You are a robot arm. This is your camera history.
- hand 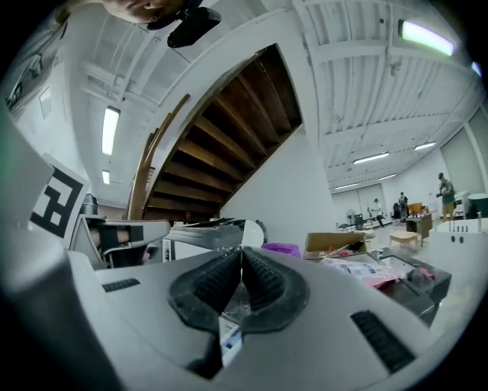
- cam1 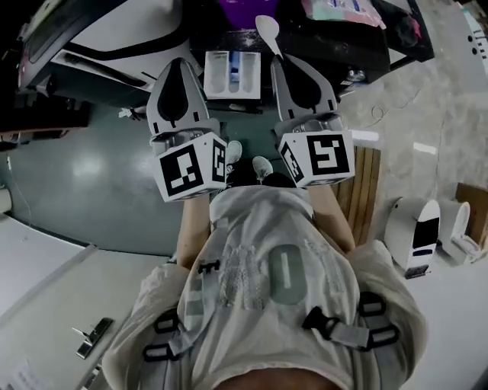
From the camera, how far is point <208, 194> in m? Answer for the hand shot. 1.79
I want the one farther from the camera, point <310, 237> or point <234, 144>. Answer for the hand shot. point <234, 144>
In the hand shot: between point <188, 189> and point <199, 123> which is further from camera point <188, 189>
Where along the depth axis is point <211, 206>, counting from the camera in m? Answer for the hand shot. 2.09
